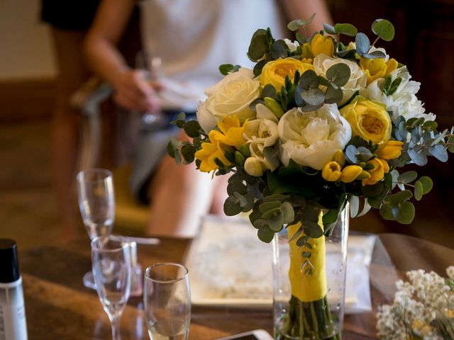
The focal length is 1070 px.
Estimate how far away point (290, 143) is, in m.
1.275
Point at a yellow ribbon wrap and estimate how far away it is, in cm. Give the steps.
Position in the image: (317, 260)
Edges: (309, 302), (320, 212)
Apparent size = √((320 - 309)² + (302 - 212)²) = 91 px
True size ≈ 12.0 cm
Distance from the camera = focal length × true size / apparent size = 1070 × 12.0 / 91 = 141.1 cm
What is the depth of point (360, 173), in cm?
127.1
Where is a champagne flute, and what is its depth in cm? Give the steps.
Position in the image: (96, 207)
Edges: (93, 287), (96, 168)
Apparent size = √((96 - 93)² + (287 - 168)²) = 119 px
True size ≈ 20.0 cm
Distance from the camera = focal length × true size / apparent size = 1070 × 20.0 / 119 = 179.8 cm
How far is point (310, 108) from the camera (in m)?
1.267
